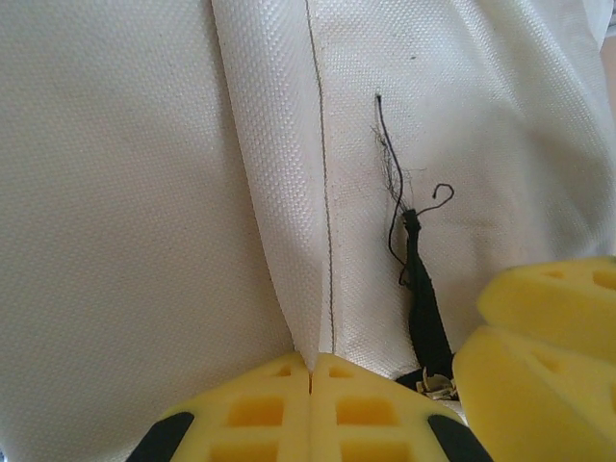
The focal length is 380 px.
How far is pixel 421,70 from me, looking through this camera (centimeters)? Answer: 10.0
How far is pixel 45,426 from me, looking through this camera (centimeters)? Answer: 7.5
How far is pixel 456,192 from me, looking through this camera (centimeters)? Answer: 11.3
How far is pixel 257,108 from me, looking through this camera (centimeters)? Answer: 7.6
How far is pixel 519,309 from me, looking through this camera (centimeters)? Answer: 10.0
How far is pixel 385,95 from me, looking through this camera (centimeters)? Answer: 9.7
